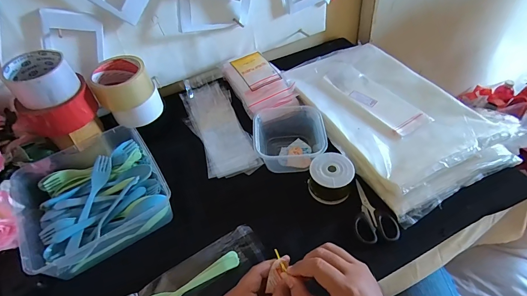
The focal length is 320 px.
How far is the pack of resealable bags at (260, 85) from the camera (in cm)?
64.2
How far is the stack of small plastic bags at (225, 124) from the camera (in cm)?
60.4
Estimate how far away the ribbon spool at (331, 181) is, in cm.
50.4
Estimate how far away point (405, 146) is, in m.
0.576
